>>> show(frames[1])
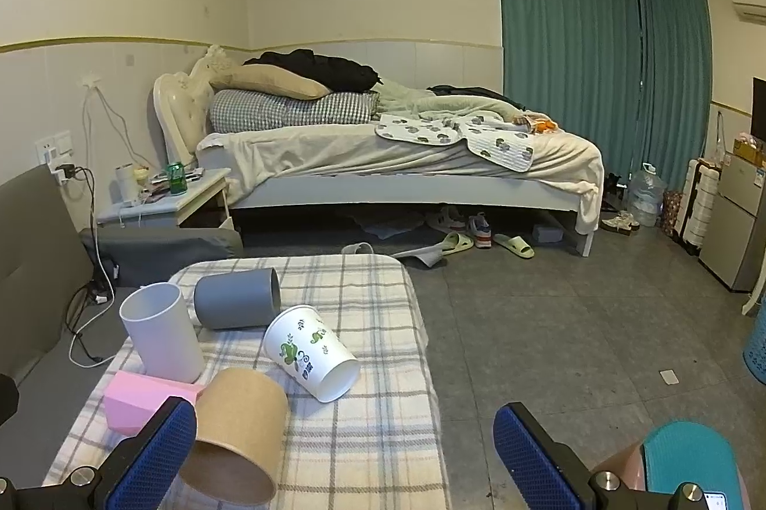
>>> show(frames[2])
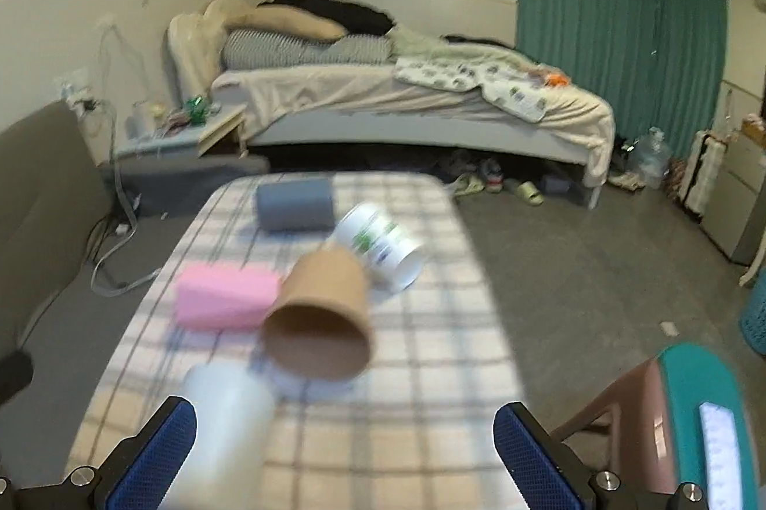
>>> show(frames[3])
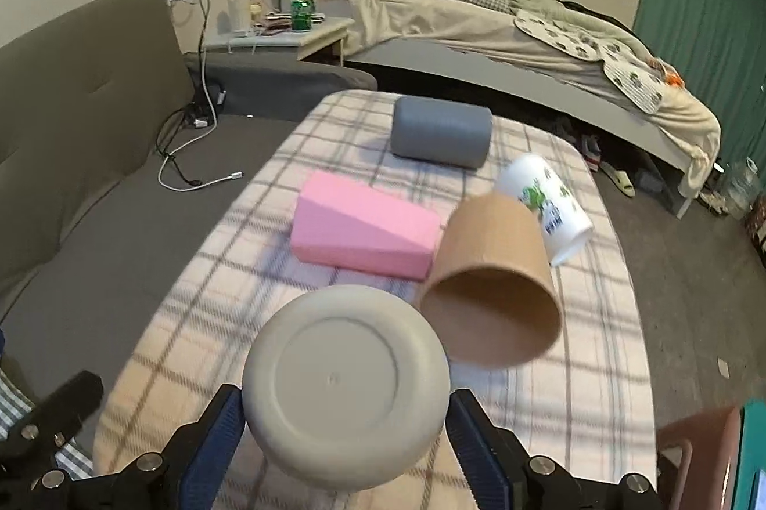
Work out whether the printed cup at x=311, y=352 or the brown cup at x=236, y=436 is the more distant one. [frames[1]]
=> The printed cup.
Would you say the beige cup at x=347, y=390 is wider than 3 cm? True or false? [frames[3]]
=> True.
